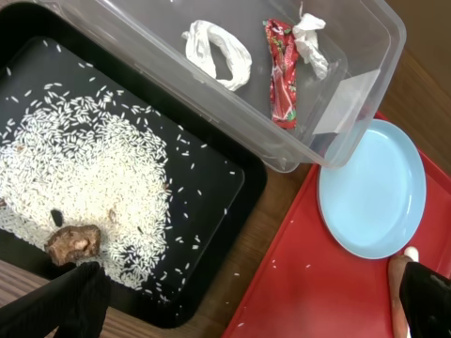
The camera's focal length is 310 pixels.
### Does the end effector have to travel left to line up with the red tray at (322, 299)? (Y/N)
N

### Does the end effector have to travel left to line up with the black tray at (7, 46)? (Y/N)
Y

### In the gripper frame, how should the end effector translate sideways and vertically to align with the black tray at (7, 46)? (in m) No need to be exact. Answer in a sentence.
Aligning the claw with the black tray at (7, 46) in the gripper's frame takes 0.21 m left and 0.05 m up.

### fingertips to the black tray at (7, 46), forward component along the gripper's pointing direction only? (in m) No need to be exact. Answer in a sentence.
Counting only the direction the gripper points, the black tray at (7, 46) is ahead of the jaw tips by 0.21 m.

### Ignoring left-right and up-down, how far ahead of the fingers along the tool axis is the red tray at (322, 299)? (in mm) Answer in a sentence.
The forward offset of the red tray at (322, 299) from the gripper's fingertips along the gripper's pointing direction is 203 mm.

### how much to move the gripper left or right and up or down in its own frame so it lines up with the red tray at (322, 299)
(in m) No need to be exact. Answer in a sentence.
To line the gripper up with the red tray at (322, 299) in its own frame, it should move 0.09 m right and 0.25 m down.

